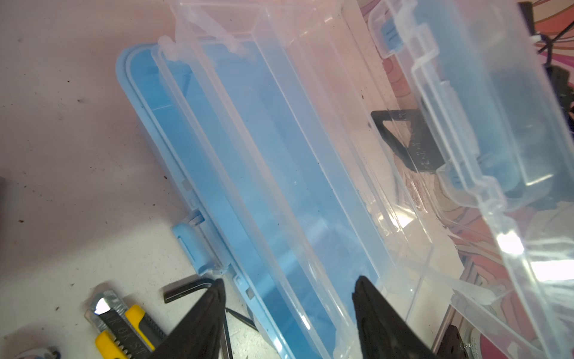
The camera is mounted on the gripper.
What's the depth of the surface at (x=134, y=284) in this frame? 16.4 centimeters
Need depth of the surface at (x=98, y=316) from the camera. 14.7 centimeters
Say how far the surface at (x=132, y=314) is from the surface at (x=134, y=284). 2.1 centimeters
